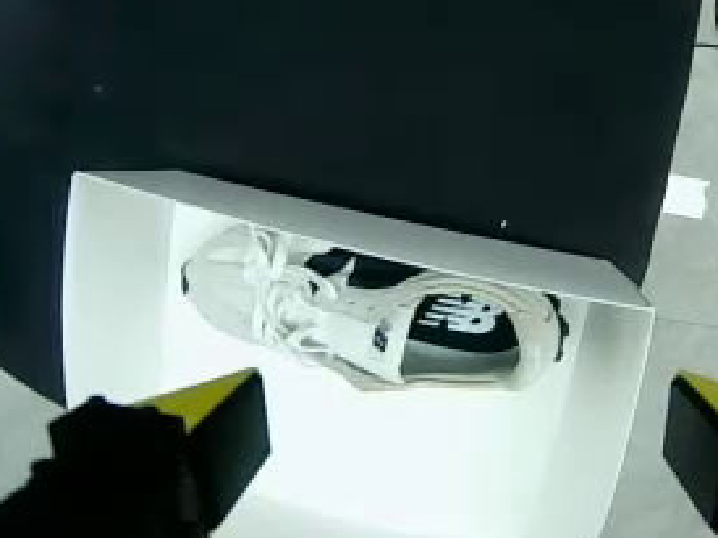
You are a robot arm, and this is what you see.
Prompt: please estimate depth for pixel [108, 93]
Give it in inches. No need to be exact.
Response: ~19 in

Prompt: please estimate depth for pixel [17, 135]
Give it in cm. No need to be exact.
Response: ~52 cm

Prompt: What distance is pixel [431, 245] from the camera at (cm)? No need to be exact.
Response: ~34 cm

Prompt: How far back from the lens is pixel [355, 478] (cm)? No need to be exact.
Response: ~49 cm

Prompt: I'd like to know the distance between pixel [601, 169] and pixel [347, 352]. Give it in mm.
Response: ~233 mm

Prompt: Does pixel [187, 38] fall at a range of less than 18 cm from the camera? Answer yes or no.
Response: no

